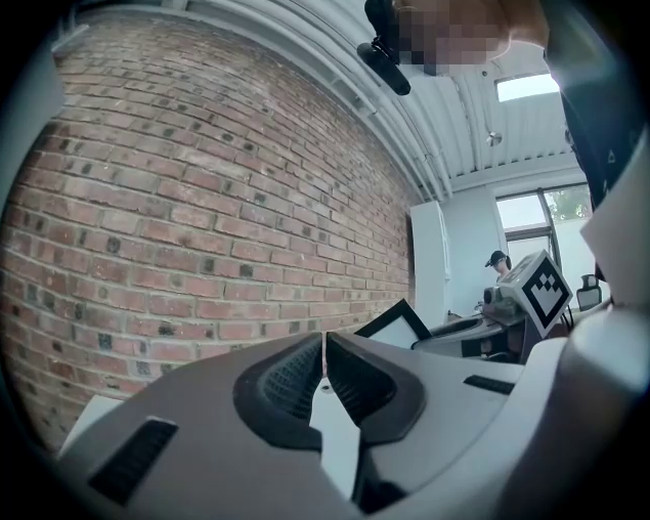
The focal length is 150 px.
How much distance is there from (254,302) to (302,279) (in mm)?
190

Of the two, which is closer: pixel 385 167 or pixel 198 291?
pixel 198 291

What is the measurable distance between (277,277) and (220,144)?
1.617 ft

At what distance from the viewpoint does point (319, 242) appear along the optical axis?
2.100ft

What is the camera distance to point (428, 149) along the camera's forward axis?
131.9 cm

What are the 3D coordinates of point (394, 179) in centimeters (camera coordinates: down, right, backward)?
(-80.6, 69.9, -137.5)

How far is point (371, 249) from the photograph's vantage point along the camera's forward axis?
915 mm

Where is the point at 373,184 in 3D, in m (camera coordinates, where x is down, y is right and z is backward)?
(-0.547, 0.350, -1.034)

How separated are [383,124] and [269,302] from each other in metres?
1.648

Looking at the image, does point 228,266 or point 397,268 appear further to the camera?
point 397,268

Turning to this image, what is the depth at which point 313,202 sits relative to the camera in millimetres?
635

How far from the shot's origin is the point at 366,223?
0.908m

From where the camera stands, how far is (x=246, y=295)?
42.4cm

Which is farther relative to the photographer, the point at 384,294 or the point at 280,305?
the point at 384,294

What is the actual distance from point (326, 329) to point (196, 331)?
470mm

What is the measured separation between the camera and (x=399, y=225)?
1.301 metres

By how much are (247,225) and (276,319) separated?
0.317 metres

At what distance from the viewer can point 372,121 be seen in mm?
1103

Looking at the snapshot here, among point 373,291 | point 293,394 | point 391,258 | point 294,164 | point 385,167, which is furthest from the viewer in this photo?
point 385,167

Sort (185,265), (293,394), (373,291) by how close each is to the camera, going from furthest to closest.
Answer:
(373,291), (185,265), (293,394)

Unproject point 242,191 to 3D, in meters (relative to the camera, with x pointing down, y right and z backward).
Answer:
(-0.216, -0.263, -0.434)

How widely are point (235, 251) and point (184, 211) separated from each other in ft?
0.602

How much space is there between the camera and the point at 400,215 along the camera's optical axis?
1352mm
